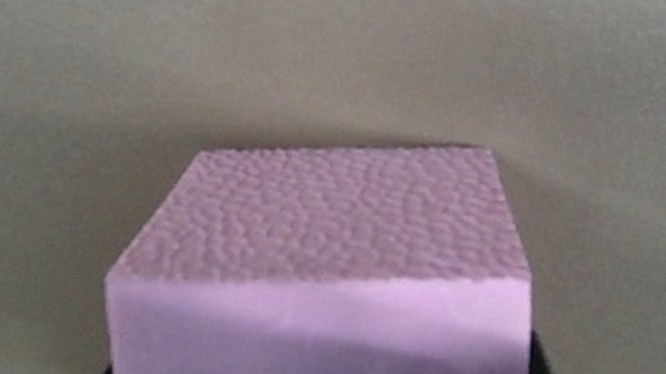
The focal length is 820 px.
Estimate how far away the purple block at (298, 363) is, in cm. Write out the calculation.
Actual size ≈ 6.0 cm
Edges: (115, 363), (527, 363)
Size in the image = 527 - 115 = 412 px
Depth = focal length * actual size / size in the image = 820 * 6.0 / 412 = 11.9 cm
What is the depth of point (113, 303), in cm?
11.7
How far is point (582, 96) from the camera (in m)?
0.168
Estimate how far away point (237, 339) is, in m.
0.118
